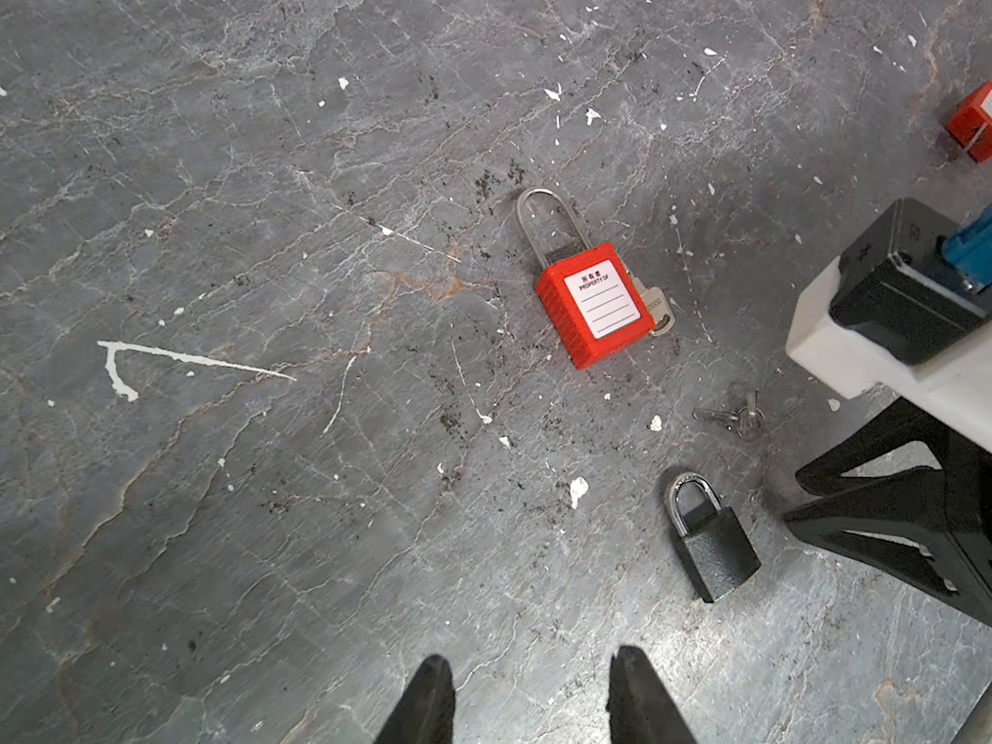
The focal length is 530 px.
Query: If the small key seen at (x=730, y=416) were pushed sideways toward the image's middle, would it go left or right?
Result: left
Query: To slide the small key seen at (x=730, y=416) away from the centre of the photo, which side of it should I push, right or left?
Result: left
